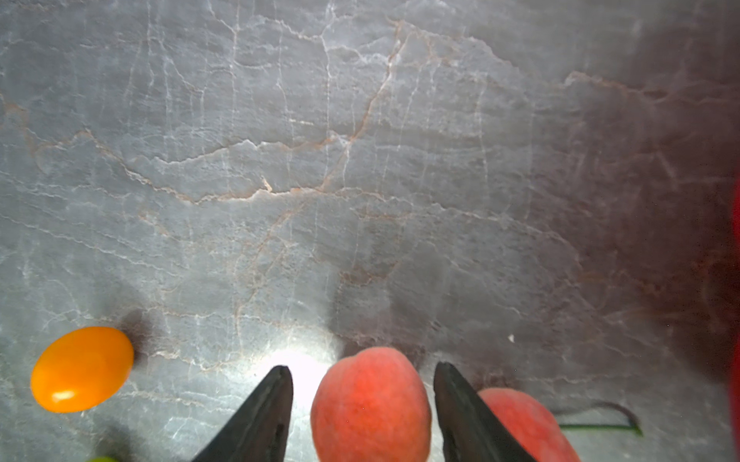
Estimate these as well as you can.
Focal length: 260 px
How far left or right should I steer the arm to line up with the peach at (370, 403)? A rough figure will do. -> Right by 4 mm
